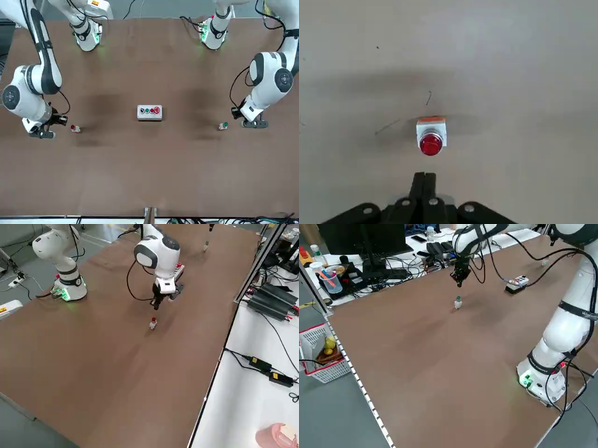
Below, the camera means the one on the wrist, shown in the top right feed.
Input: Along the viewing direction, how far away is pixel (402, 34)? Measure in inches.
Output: 11.2 inches
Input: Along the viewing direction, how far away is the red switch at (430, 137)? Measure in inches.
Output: 9.6 inches
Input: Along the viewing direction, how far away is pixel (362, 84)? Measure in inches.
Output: 11.8 inches
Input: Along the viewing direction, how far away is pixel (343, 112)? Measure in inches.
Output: 12.1 inches
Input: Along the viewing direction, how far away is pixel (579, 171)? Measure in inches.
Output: 13.7 inches
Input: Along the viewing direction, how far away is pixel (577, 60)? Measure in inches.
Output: 12.0 inches
